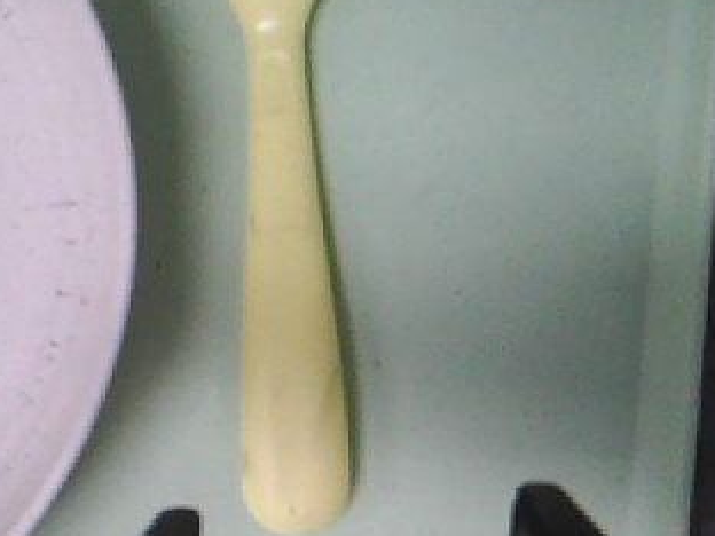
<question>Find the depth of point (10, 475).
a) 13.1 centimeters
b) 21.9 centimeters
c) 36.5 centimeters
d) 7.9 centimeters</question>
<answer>b</answer>
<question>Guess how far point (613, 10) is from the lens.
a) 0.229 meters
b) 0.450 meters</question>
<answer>a</answer>
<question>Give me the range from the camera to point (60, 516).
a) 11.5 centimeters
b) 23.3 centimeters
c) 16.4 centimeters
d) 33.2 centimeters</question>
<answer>b</answer>
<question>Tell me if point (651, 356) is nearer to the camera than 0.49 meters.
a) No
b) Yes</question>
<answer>b</answer>
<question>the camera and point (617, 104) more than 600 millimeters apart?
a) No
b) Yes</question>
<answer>a</answer>
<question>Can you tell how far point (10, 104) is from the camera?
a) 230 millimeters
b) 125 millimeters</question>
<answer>a</answer>
